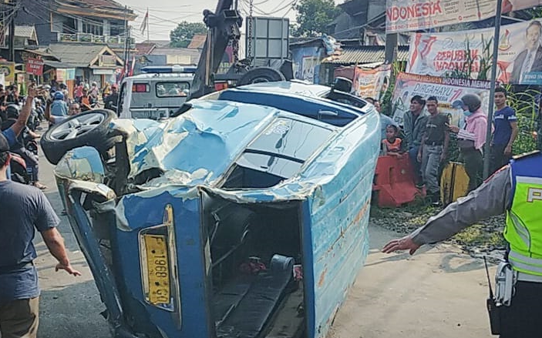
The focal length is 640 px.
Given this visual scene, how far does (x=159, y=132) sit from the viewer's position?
511cm

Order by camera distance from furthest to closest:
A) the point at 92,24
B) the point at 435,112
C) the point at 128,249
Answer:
the point at 92,24 → the point at 435,112 → the point at 128,249

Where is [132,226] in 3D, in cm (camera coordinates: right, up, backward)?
(-84, -35, -392)

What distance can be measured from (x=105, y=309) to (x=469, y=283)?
3495 mm

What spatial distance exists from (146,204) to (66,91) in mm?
34454

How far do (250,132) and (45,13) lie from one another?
54.7m

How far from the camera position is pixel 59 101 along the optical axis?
50.6 feet

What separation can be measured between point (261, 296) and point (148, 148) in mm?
1555

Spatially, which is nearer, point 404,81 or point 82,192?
point 82,192

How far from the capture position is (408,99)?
11.9m

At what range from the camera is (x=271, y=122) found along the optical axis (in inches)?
226

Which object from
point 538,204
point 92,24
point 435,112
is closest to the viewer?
point 538,204

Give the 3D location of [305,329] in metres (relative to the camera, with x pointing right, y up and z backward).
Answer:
(0.23, -1.05, -4.16)

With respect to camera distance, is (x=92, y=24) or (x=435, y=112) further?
(x=92, y=24)

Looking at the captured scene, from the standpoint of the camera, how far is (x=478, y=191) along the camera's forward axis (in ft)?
10.2

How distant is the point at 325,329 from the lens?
451cm

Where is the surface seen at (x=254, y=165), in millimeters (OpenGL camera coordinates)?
(-135, 31, -5404)

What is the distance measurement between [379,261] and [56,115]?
33.7ft

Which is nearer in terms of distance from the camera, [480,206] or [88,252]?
[480,206]

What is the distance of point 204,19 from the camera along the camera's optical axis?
11.1 m

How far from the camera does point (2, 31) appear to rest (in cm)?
3989

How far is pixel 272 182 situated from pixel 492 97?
3945 mm

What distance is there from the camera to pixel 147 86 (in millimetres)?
12995
